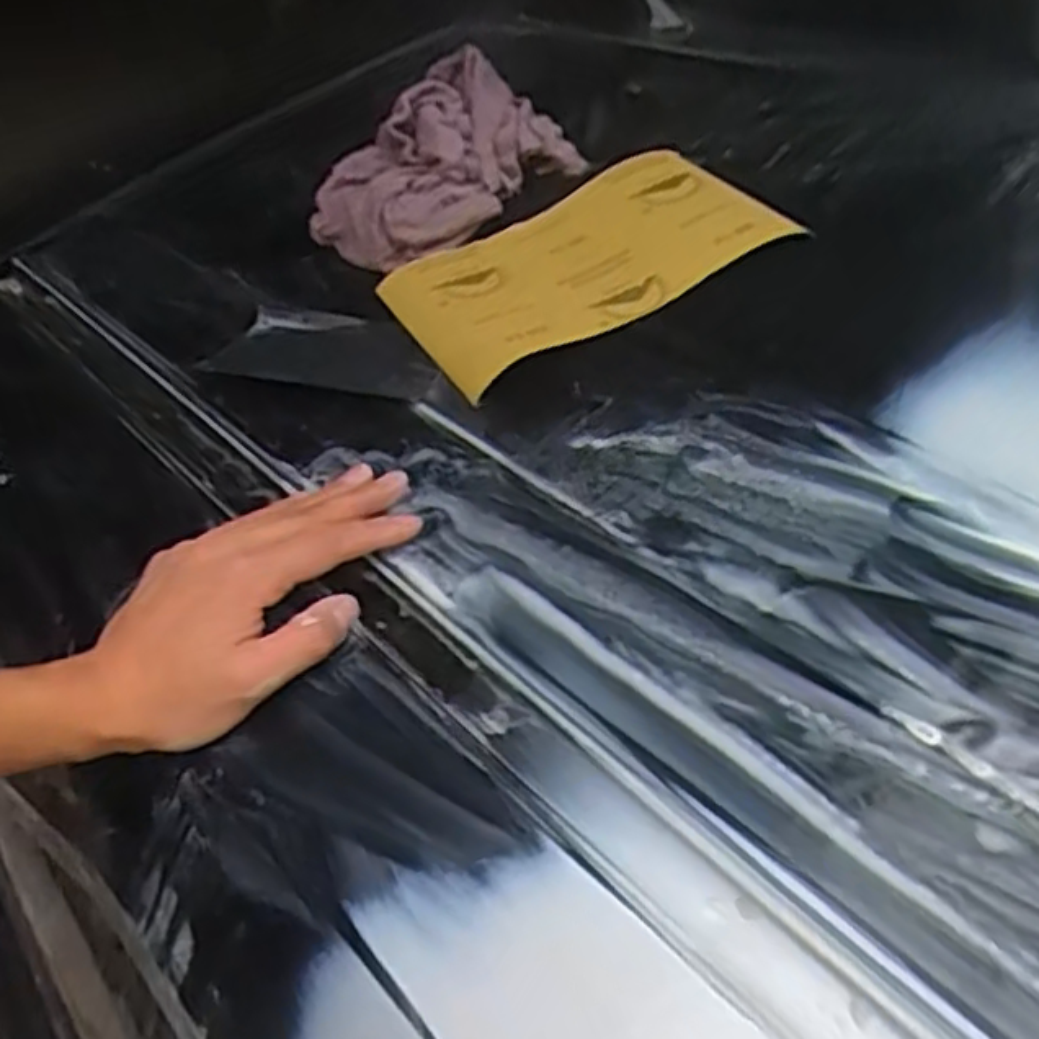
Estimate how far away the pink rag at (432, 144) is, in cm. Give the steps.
Opposite edges: (346, 261), (529, 99)
True size ≈ 17.2 cm
Size in the image = sqrt((529 - 346)^2 + (261 - 99)^2) = 244 px
Focal length ≈ 990 px
Depth = focal length * true size / size in the image = 990 * 17.2 / 244 = 69.8 cm
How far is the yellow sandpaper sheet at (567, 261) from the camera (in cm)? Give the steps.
Opposite edges: (421, 348), (737, 187)
True size ≈ 21.4 cm
Size in the image = sqrt((737 - 421)^2 + (348 - 187)^2) = 355 px
Depth = focal length * true size / size in the image = 990 * 21.4 / 355 = 59.7 cm
